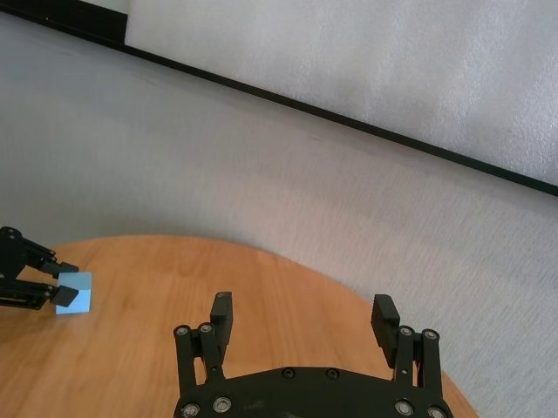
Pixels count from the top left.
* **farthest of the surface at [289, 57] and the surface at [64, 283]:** The surface at [289, 57].
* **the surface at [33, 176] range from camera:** 74.0 centimetres.
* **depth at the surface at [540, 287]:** 46.0 centimetres.
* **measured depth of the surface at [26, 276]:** 38.5 centimetres.
